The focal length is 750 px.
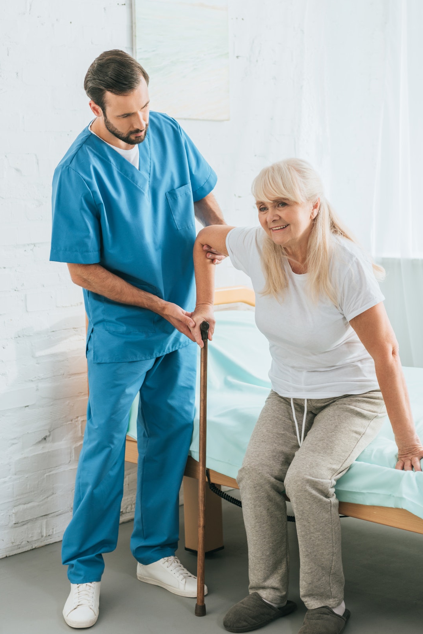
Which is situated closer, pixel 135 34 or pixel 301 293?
pixel 301 293

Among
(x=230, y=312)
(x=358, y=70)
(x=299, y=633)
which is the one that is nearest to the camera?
(x=299, y=633)

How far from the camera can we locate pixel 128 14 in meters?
2.58

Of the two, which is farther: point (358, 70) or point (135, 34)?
point (358, 70)

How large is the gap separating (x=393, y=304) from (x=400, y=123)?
79cm

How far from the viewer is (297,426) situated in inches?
77.3

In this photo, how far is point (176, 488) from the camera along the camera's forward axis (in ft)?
7.15

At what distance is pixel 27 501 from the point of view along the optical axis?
2.48 metres

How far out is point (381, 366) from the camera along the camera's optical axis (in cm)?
180

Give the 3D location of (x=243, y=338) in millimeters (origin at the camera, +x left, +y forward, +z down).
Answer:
(-115, 2698, 77)

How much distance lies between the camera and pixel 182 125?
2.77 meters

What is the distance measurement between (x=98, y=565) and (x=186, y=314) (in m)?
0.74

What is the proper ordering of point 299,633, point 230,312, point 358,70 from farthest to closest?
point 358,70 → point 230,312 → point 299,633

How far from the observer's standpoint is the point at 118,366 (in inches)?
80.2

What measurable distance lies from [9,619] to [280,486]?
825 mm

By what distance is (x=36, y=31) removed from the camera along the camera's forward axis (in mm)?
2352

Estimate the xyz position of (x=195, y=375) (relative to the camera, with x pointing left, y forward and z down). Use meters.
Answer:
(0.05, 2.21, 0.17)

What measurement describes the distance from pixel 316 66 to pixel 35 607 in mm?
2385

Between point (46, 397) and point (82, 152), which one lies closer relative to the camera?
point (82, 152)

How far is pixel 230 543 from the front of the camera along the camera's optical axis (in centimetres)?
249

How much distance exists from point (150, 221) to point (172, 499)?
0.80m

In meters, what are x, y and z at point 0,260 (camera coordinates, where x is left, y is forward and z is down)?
(0.66, 2.34, -0.18)

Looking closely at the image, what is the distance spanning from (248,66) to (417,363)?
145cm
